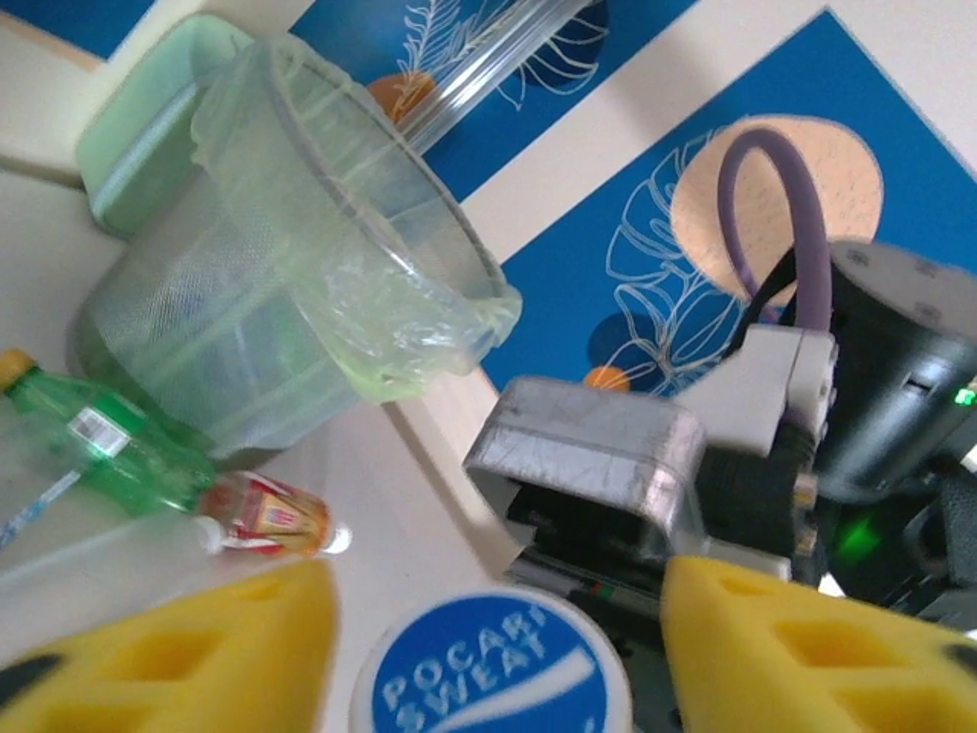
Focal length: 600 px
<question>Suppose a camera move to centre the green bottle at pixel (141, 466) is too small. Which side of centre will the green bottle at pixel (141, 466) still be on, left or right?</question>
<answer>Left</answer>
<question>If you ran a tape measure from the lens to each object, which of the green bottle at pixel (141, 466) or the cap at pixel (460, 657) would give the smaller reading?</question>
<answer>The cap</answer>
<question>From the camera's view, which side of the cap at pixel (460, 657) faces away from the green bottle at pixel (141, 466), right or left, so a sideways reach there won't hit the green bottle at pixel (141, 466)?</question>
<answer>Right</answer>
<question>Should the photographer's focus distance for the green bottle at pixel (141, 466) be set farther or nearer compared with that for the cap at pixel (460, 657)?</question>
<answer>Farther</answer>
